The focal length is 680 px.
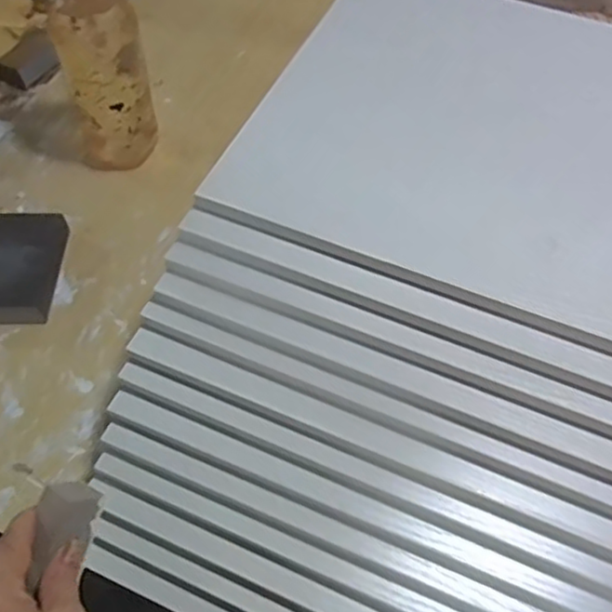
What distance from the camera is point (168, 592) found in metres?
0.431

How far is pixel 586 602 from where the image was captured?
1.225 ft

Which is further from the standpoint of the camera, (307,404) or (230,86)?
(230,86)

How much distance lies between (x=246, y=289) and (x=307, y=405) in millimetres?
81

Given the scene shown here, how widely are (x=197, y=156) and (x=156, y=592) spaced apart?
40.6 cm

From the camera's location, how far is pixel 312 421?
0.413 m

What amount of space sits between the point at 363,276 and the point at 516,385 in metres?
0.109

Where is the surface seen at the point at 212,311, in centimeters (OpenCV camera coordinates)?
(-5.8, 0.4, 42.8)

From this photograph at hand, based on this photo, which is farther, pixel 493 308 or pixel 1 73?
pixel 1 73

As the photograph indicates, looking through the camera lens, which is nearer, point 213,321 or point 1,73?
point 213,321

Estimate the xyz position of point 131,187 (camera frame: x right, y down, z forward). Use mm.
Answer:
(-163, -110, 643)

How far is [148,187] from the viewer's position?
2.115 ft

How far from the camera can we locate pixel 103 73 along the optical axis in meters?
0.561

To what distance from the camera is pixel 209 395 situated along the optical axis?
0.429m

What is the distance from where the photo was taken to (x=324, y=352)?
411mm

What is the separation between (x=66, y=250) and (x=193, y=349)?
22.7 cm

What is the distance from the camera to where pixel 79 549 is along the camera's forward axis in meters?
0.417

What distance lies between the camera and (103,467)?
0.446m

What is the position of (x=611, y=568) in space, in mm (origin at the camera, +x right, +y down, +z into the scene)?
(170, 146, 371)

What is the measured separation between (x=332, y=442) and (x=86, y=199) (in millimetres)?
355
